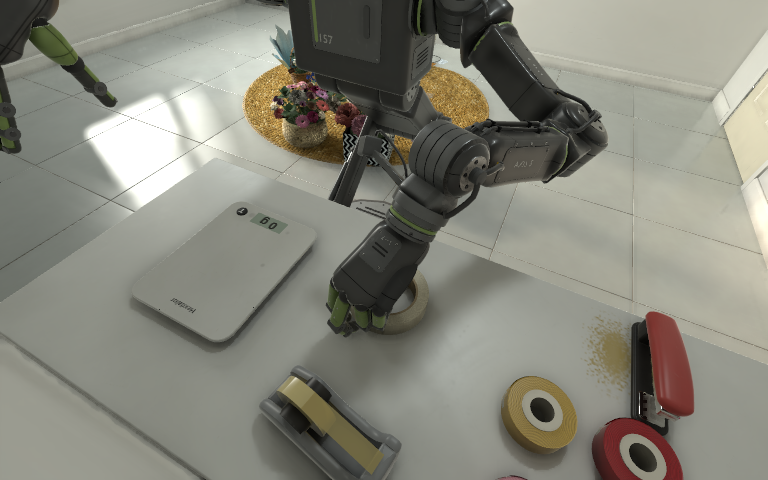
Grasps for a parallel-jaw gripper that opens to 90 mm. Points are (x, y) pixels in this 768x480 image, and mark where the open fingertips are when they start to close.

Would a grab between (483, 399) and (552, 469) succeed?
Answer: No

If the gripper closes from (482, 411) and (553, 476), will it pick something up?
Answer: No

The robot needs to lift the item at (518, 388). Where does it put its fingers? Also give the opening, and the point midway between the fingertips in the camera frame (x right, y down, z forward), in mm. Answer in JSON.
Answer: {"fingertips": [[505, 382], [568, 454]], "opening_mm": 90, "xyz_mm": [171, 199, 401]}

